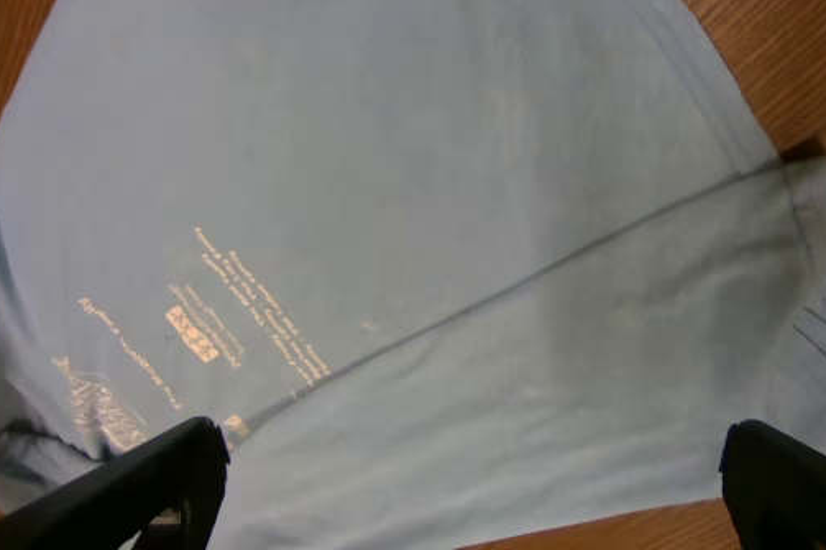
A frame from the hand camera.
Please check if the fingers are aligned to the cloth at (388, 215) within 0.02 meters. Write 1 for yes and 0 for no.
0

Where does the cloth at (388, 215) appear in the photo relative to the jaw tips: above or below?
above

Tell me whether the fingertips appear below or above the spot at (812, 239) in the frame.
below

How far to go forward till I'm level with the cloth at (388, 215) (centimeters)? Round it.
~17 centimeters

